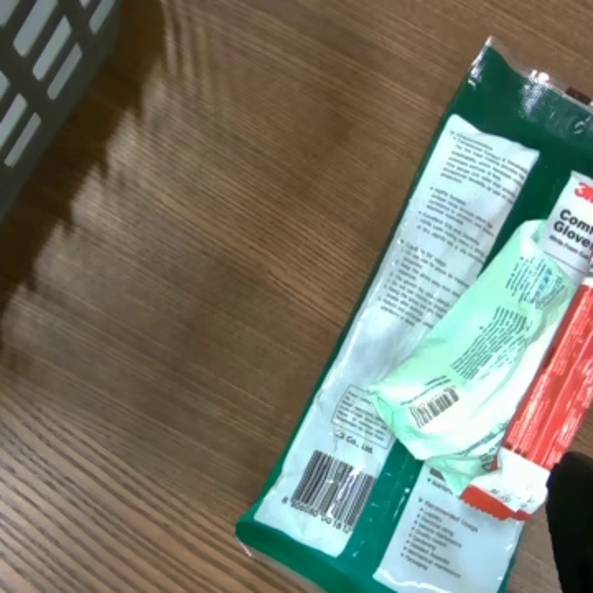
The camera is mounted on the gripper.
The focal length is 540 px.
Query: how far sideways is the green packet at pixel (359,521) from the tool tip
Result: Right 4.6 cm
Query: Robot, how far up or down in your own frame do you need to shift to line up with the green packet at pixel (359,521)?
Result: Down 14.8 cm
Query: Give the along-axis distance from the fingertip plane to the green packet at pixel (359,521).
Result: 12.2 cm
